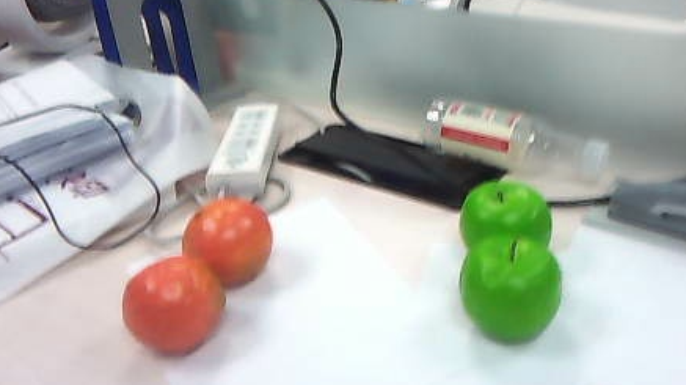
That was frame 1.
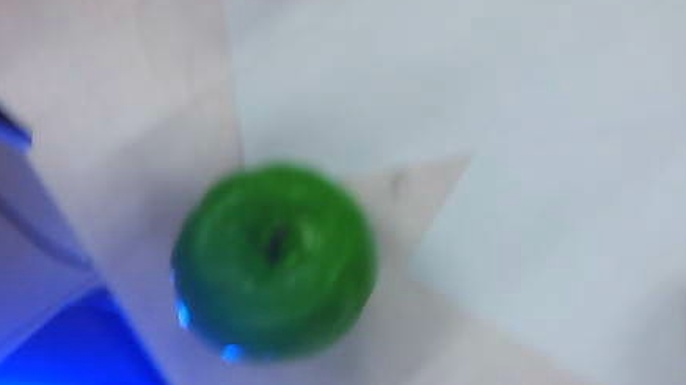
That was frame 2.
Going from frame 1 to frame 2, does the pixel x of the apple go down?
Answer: yes
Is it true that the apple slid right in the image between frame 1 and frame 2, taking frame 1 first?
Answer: no
